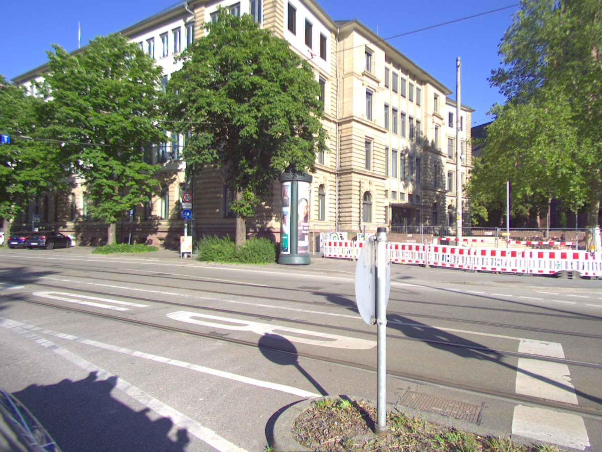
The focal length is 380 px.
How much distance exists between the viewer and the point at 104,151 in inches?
1056

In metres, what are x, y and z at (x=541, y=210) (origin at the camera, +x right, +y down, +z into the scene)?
(42.29, -2.58, 64.23)

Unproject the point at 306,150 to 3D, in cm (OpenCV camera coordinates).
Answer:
(26, -358, 1830)

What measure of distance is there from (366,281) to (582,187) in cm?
2020

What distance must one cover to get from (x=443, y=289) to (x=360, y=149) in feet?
79.3

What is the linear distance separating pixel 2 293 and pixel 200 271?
23.2 feet

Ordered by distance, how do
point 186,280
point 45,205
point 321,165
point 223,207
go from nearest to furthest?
point 186,280 < point 223,207 < point 321,165 < point 45,205

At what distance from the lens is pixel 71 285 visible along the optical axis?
35.5 feet

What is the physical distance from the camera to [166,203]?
32.7 m

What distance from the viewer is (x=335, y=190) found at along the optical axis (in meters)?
33.4

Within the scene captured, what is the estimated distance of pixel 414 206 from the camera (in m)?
38.1

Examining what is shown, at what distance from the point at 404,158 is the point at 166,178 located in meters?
24.5

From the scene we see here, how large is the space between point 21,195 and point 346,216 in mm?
32095

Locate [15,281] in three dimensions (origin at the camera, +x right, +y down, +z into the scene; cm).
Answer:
(-869, 164, 1182)

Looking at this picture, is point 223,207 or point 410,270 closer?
point 410,270

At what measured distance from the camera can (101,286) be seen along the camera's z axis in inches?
420

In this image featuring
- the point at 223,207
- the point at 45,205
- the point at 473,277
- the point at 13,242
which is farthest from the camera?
the point at 45,205

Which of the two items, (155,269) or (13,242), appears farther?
(13,242)

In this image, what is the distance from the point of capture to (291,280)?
12421 millimetres

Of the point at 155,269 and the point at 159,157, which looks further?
the point at 159,157

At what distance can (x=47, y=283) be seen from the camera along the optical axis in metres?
11.4

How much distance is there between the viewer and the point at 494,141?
2550cm

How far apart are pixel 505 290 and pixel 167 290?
9443 millimetres
